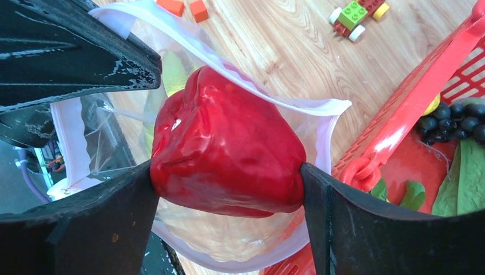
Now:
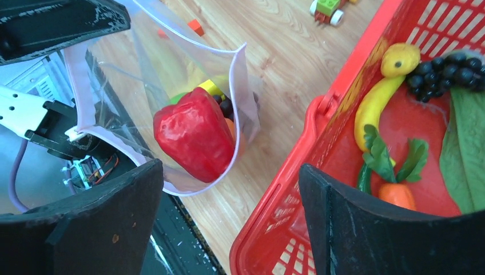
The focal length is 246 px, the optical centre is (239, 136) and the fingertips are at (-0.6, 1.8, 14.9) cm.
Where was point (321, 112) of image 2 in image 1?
[358, 178]
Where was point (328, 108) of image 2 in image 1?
[369, 177]
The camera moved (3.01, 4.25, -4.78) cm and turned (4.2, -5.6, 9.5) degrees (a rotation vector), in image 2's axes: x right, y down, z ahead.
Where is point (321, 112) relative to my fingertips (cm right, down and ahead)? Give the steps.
Same point in image 1: (358, 178)
Lens distortion: small
Corrected for the turn = (358, 178) rotated by (-4.2, 5.6, -9.5) degrees = (398, 176)
Disparity in x = 398 - 321 = 77 px
Pixels from centre = 398 - 239 = 159 px
Depth = (focal length * move right - pixels from centre * move ahead) / disparity = (246 * 3.01 - 159 * (-4.78)) / 77 = (740.46 - (-760.02)) / 77 = 1500.48 / 77 = 19.5 cm
Right of the camera = (x - centre x) * depth / focal length = (321 - 239) * 19.5 / 246 = 6.5 cm
Down from the camera = (y - centre y) * depth / focal length = (112 - 136) * 19.5 / 246 = -1.9 cm
From the fingertips = (right, down, depth) - fingertips = (6.5, -1.9, 19.5) - (-0.6, 1.8, 14.9) = (7.1, -3.7, 4.6) cm
Between the fingers? no
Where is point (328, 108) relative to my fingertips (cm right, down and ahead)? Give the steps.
Same point in image 1: (369, 177)
Lens distortion: small
Corrected for the turn = (369, 177) rotated by (-4.2, 5.6, -9.5) degrees = (410, 173)
Disparity in x = 410 - 328 = 82 px
Pixels from centre = 410 - 239 = 171 px
Depth = (focal length * move right - pixels from centre * move ahead) / disparity = (246 * 3.01 - 171 * (-4.78)) / 82 = (740.46 - (-817.38)) / 82 = 1557.84 / 82 = 19.0 cm
Right of the camera = (x - centre x) * depth / focal length = (328 - 239) * 19.0 / 246 = 6.9 cm
Down from the camera = (y - centre y) * depth / focal length = (108 - 136) * 19.0 / 246 = -2.2 cm
From the fingertips = (right, down, depth) - fingertips = (6.9, -2.2, 19.0) - (-0.6, 1.8, 14.9) = (7.5, -4.0, 4.1) cm
Between the fingers? no
